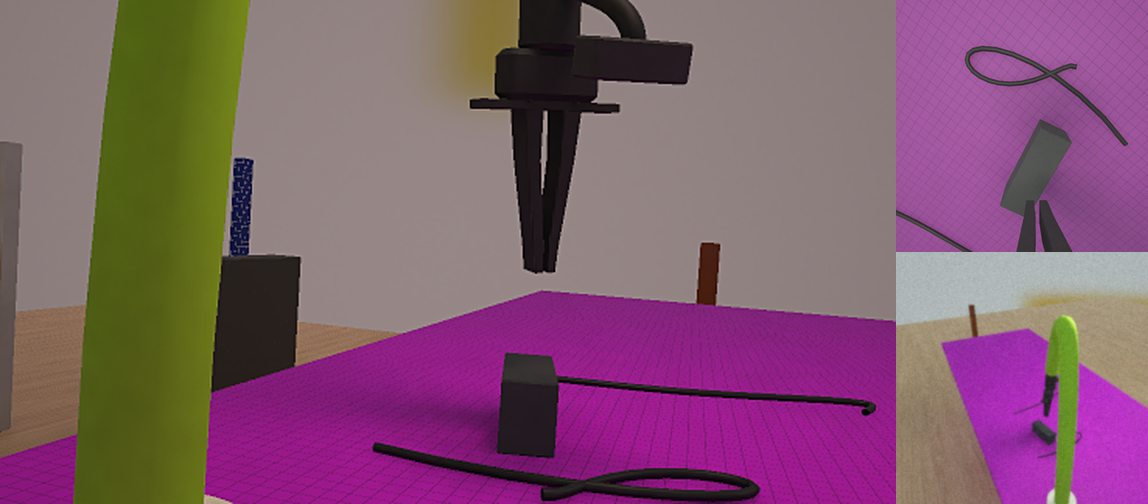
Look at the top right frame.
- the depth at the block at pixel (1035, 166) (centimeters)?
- roughly 19.9 cm
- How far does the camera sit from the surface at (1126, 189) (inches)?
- roughly 9.8 in
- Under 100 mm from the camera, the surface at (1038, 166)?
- no
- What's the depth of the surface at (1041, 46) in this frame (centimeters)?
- roughly 21.4 cm
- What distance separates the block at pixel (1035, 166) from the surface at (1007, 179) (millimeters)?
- roughly 78 mm
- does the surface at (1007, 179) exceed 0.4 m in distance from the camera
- no
